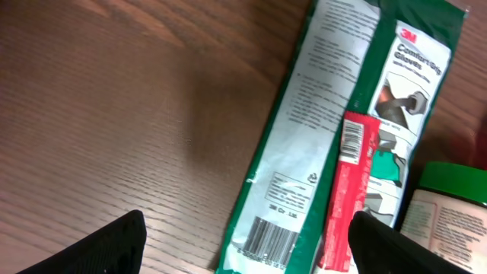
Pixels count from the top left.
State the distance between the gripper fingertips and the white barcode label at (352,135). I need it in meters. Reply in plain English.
My estimate: 0.13m.
